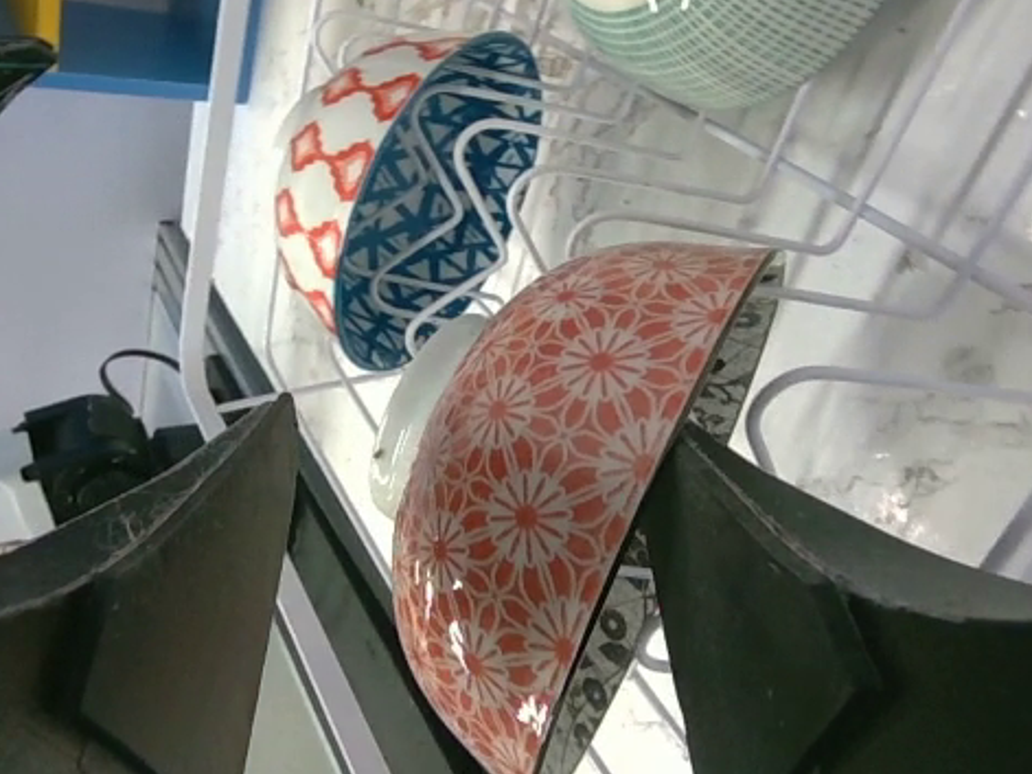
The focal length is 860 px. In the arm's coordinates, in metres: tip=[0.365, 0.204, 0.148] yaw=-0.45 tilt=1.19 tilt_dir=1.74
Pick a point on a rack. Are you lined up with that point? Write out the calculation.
Rack: at (965, 189)
Going straight down, the gripper lands at: (465, 422)
Gap right in the image: about 0.020 m
Gap up in the image: about 0.048 m
Image right, in the arm's axes = (cos(yaw), sin(yaw)) = (cos(-0.45), sin(-0.45)) = (0.900, -0.435)
Image up, in the arm's axes = (-sin(yaw), cos(yaw)) = (0.435, 0.900)
Move = gap right * image right + gap up * image up = 0.020 * (0.900, -0.435) + 0.048 * (0.435, 0.900) = (0.039, 0.035) m
New position = tip + move = (0.365, 0.204) + (0.039, 0.035) = (0.404, 0.239) m
Distance to move = sqrt(0.039^2 + 0.035^2) = 0.052 m
Lined up (within 0.02 m)? 0.052 >= 0.02, so no
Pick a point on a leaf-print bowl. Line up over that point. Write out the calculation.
Leaf-print bowl: at (559, 411)
Going straight down, the gripper lands at: (465, 422)
Gap right in the image: about 0.019 m
Gap up in the image: about 0.004 m
Image right, in the arm's axes = (cos(yaw), sin(yaw)) = (cos(-0.45), sin(-0.45)) = (0.900, -0.435)
Image up, in the arm's axes = (-sin(yaw), cos(yaw)) = (0.435, 0.900)
Move = gap right * image right + gap up * image up = 0.019 * (0.900, -0.435) + 0.004 * (0.435, 0.900) = (0.019, -0.005) m
New position = tip + move = (0.365, 0.204) + (0.019, -0.005) = (0.384, 0.199) m
Distance to move = sqrt(0.019^2 + (-0.005)^2) = 0.01965 m
Lined up to begin with (within 0.02 m)? 0.01965 < 0.02, so yes
